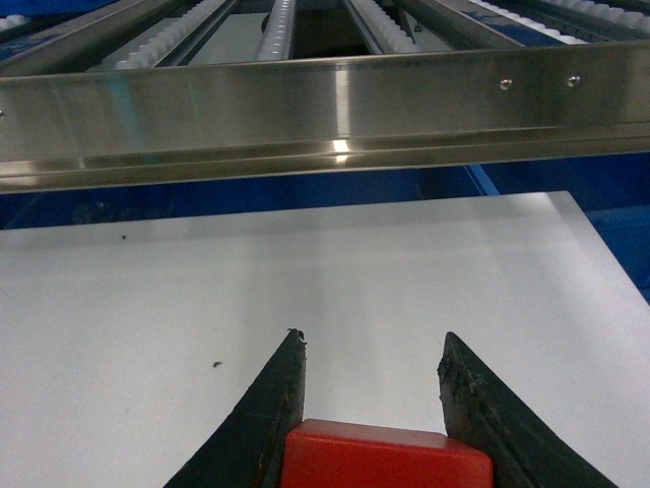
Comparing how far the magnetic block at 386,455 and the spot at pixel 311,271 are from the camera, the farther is the spot at pixel 311,271.
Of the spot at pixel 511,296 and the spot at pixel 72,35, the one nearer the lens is the spot at pixel 511,296.
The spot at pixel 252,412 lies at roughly seventy-one millimetres from the camera.
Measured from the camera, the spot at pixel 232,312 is three hundred seventy-seven millimetres away.
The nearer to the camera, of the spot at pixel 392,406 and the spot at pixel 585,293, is the spot at pixel 392,406.
